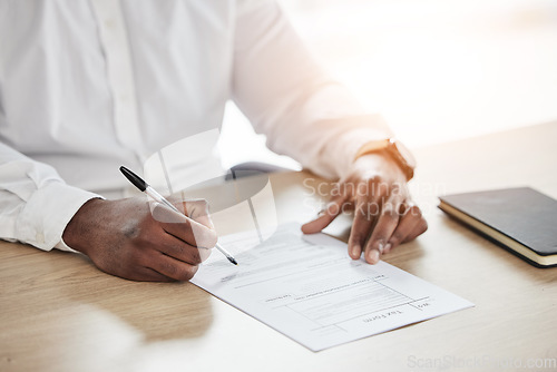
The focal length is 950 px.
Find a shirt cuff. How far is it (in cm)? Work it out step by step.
Location: (50, 215)
Opposite edges: (26, 242), (76, 187)
Size in the image = √((76 − 26)² + (242 − 187)²) = 74 px
Actual size ≈ 7.5 cm
Depth = focal length × actual size ÷ size in the image = 950 × 7.5 ÷ 74 = 96.3 cm
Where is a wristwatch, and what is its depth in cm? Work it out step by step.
Location: (392, 153)
Opposite edges: (365, 144), (414, 164)
Size in the image = √((414 − 365)² + (164 − 144)²) = 53 px
Actual size ≈ 6.2 cm
Depth = focal length × actual size ÷ size in the image = 950 × 6.2 ÷ 53 = 111.1 cm
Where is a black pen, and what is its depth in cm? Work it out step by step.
Location: (165, 202)
Opposite edges: (120, 167), (237, 263)
Size in the image = √((237 − 120)² + (263 − 167)²) = 151 px
Actual size ≈ 14.2 cm
Depth = focal length × actual size ÷ size in the image = 950 × 14.2 ÷ 151 = 89.3 cm
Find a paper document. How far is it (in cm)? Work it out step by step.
Location: (319, 289)
Opposite edges: (201, 266), (472, 304)
Size in the image = √((472 − 201)² + (304 − 266)²) = 274 px
Actual size ≈ 25.3 cm
Depth = focal length × actual size ÷ size in the image = 950 × 25.3 ÷ 274 = 87.7 cm
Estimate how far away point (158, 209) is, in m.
0.90
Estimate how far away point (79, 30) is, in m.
1.19
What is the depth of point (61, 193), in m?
0.97
